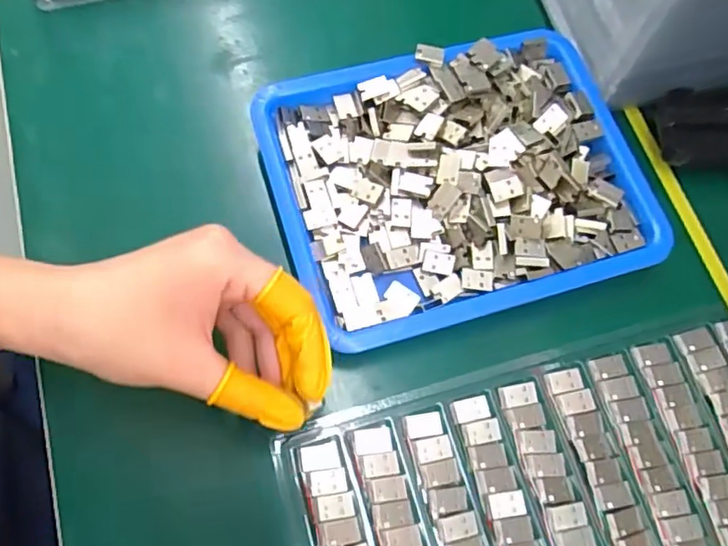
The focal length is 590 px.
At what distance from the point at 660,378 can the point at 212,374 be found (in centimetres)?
24.5

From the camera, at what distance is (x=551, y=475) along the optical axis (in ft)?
1.000

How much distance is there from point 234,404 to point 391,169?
17.0 centimetres

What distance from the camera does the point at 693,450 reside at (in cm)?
31.5

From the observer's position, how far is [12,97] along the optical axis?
0.373m

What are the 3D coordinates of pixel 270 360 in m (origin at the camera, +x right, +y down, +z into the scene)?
(-0.044, 0.041, 0.277)

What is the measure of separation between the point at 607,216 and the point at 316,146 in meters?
0.177

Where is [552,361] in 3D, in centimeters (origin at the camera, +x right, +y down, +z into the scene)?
(10.7, 5.0, 33.1)

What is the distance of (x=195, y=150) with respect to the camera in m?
0.371

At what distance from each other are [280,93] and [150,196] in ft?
0.333

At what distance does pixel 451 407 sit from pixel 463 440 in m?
0.018

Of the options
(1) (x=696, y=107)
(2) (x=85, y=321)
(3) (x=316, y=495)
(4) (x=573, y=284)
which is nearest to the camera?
(2) (x=85, y=321)

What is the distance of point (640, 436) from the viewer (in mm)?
315

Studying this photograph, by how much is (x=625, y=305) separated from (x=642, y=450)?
0.084 metres

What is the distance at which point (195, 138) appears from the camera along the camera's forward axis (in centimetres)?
37.6

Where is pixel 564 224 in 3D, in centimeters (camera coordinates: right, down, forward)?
(11.6, -2.8, 33.8)

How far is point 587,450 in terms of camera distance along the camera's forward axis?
0.309 metres

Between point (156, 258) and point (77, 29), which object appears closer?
point (156, 258)

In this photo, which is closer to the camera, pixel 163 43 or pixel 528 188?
pixel 528 188

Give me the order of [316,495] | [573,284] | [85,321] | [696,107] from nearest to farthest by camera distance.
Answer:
1. [85,321]
2. [316,495]
3. [573,284]
4. [696,107]

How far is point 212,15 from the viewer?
40.6 centimetres

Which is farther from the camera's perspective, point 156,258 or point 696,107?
point 696,107

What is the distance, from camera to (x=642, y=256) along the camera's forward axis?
1.103ft
